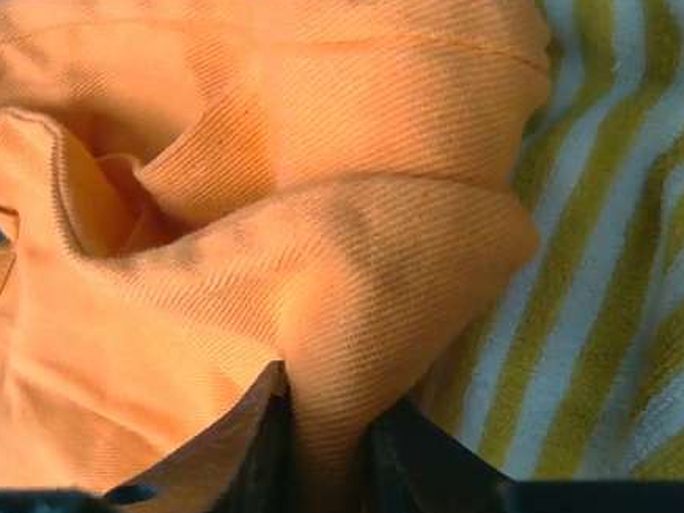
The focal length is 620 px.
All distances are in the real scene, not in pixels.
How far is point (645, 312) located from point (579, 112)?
0.052m

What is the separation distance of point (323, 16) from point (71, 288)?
0.483 feet

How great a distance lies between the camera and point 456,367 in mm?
149

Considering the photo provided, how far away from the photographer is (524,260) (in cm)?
12.9

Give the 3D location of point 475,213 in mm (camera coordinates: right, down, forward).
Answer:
(25, -8, 117)

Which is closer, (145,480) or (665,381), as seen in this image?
(145,480)

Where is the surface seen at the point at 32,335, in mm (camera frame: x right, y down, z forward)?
(-118, 30, 233)

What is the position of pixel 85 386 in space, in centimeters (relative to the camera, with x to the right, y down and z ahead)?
(-9.4, 4.7, 22.2)

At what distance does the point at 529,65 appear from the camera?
0.404 ft

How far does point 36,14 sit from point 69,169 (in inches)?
1.96

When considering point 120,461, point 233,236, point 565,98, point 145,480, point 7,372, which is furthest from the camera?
point 7,372

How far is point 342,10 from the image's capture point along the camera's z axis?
12.3 cm

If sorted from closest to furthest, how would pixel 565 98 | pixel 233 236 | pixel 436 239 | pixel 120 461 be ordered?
pixel 436 239 → pixel 233 236 → pixel 565 98 → pixel 120 461

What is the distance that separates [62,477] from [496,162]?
186 millimetres

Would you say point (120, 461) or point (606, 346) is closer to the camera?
point (606, 346)

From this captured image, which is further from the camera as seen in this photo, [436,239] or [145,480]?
[436,239]

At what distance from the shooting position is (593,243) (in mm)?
141

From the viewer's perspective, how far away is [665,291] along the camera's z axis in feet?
0.413

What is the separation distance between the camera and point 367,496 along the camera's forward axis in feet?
0.374

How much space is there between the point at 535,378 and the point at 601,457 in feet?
0.072

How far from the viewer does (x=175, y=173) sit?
0.168 meters

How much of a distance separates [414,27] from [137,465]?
0.555ft

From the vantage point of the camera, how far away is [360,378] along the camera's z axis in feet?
0.362
